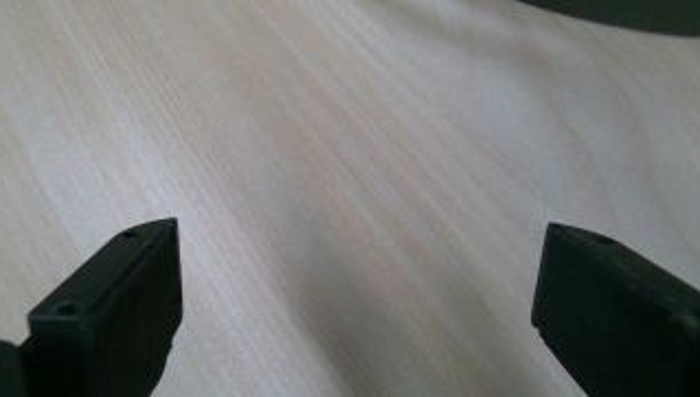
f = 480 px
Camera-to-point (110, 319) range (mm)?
Point (110, 319) sits about 64 mm away.

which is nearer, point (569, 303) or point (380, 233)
Point (569, 303) is nearer.

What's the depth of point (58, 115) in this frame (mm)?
About 155 mm.

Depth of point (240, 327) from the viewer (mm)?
It's 136 mm away.

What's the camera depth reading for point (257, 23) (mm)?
Estimated at 153 mm.

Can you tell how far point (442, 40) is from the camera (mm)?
Estimated at 146 mm.

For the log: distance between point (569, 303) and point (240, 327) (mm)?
Around 88 mm.

